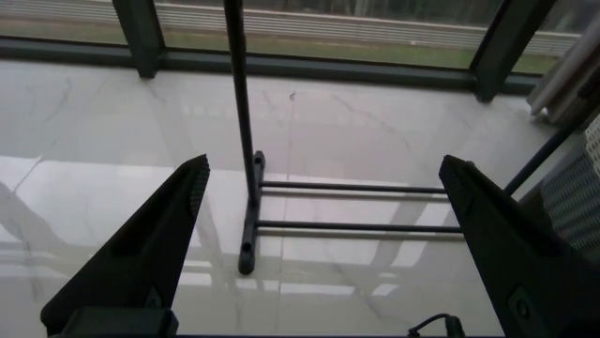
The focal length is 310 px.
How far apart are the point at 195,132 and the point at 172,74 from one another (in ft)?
1.36

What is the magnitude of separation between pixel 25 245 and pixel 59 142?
1.323ft

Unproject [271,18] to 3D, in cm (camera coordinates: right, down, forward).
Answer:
(-10.7, -64.3, 129.1)

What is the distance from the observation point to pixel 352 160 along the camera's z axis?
1.08m

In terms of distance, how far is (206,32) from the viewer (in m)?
1.34

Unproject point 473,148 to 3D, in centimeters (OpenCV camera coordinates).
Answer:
(67.9, -8.0, 115.8)

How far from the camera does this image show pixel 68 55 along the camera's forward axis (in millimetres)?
1352

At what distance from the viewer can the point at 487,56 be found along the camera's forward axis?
1.33 metres

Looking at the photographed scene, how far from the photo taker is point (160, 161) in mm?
1023

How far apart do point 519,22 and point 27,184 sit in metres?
1.80

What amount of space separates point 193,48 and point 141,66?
0.25 meters

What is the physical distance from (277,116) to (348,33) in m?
0.50

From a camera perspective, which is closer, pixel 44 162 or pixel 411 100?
pixel 44 162

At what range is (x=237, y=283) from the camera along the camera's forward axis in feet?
2.52

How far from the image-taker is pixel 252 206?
875 millimetres

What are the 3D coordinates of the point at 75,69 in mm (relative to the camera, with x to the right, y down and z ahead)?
(-983, -448, 1346)

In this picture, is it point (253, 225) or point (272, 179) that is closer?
point (253, 225)

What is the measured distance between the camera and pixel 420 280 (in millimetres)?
798

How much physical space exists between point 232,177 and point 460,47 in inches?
46.08

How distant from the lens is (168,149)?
1.06 meters

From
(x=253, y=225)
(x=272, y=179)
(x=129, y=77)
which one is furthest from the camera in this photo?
(x=129, y=77)

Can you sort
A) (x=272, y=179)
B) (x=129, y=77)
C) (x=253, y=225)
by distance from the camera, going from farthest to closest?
(x=129, y=77) → (x=272, y=179) → (x=253, y=225)

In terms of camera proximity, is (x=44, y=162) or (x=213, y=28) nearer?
(x=44, y=162)
